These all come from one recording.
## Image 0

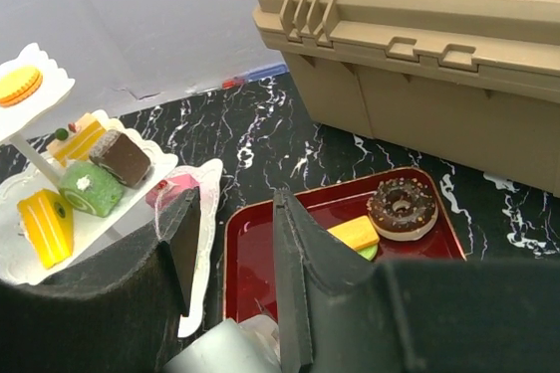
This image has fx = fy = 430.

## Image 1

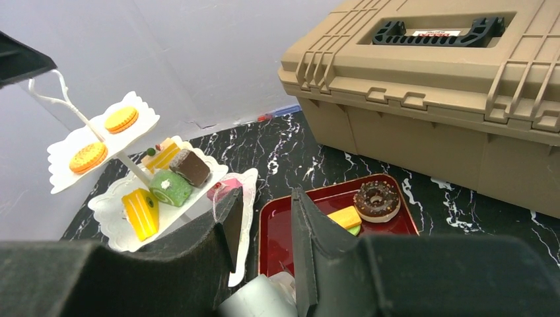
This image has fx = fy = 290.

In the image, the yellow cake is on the left.
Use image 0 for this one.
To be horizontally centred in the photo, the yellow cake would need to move right.
